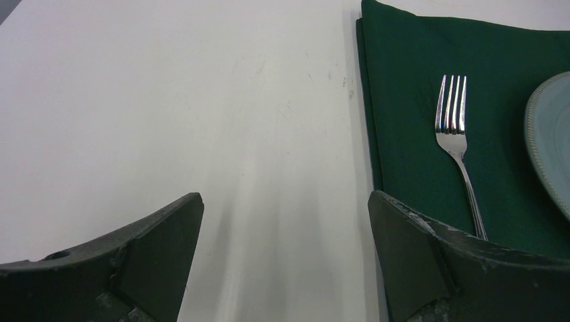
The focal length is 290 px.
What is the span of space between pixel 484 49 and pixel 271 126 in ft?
0.794

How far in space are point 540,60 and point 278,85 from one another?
10.93 inches

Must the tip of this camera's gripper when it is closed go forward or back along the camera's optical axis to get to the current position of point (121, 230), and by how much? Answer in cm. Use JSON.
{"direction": "back", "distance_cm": 5.5}

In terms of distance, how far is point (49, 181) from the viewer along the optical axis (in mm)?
202

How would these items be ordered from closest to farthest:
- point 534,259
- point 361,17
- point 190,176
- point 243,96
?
point 534,259, point 190,176, point 243,96, point 361,17

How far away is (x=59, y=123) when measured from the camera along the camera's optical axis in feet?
0.740

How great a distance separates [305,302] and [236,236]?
0.061 m

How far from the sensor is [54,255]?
0.251 ft

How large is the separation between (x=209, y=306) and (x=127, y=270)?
11.1 centimetres

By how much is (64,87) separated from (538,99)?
40.4 centimetres

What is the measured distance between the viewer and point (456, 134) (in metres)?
0.239

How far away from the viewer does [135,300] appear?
8.2cm

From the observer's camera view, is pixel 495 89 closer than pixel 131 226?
No

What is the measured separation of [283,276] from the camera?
185 mm

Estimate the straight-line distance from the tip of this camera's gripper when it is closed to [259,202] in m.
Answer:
0.062

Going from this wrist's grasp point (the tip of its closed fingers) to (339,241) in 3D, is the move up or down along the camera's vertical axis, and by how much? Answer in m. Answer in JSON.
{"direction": "down", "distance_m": 0.036}

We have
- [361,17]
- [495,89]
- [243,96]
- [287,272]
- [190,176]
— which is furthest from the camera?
[361,17]

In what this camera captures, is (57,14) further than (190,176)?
Yes

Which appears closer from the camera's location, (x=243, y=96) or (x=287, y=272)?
(x=287, y=272)

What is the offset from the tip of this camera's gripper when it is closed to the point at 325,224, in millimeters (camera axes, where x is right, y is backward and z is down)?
(27, -54, 25)

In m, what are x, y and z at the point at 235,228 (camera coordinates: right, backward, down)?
(-0.037, -0.197, 0.045)

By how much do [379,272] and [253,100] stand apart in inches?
6.56

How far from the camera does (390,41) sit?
286 mm

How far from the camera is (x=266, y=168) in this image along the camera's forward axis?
22.1 cm

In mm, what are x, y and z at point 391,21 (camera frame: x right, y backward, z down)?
(106, -299, -146)

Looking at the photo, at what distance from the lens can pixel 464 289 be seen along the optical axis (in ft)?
0.226

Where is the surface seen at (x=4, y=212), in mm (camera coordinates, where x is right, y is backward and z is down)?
(-187, -189, 34)
